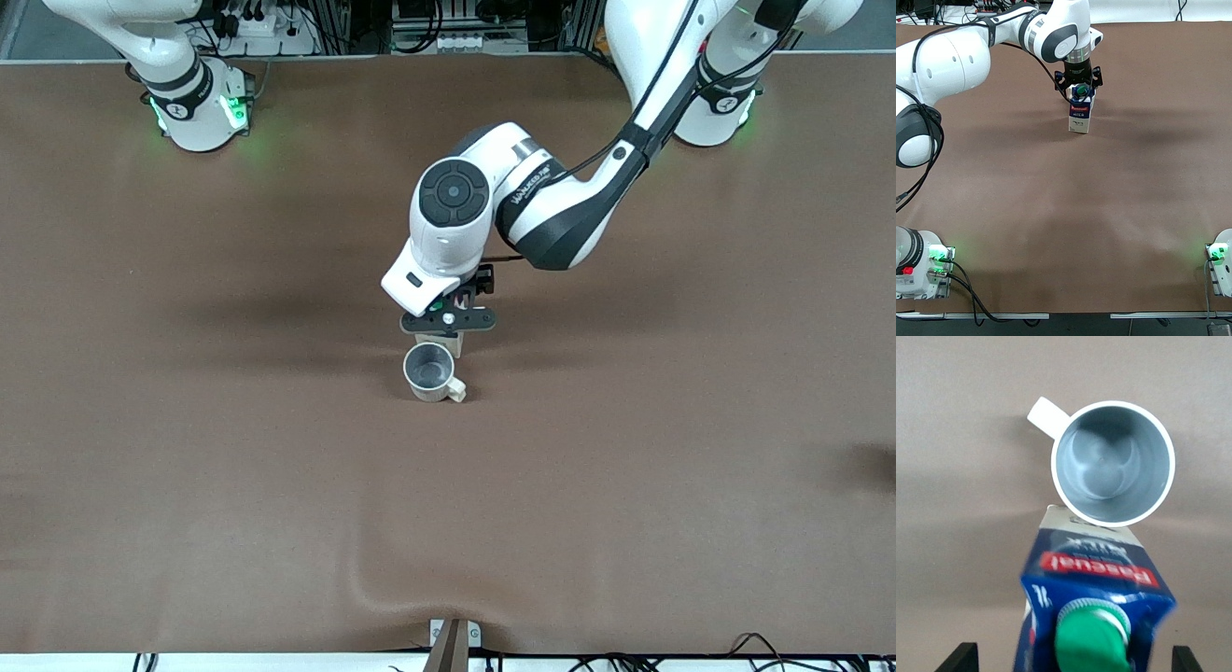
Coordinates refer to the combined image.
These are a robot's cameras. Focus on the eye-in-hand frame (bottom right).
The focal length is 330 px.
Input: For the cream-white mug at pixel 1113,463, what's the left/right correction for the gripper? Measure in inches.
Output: Right 1.0 in.
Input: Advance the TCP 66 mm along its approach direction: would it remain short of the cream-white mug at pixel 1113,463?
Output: Yes.
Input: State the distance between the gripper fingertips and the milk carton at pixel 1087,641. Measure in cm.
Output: Approx. 4.1 cm.
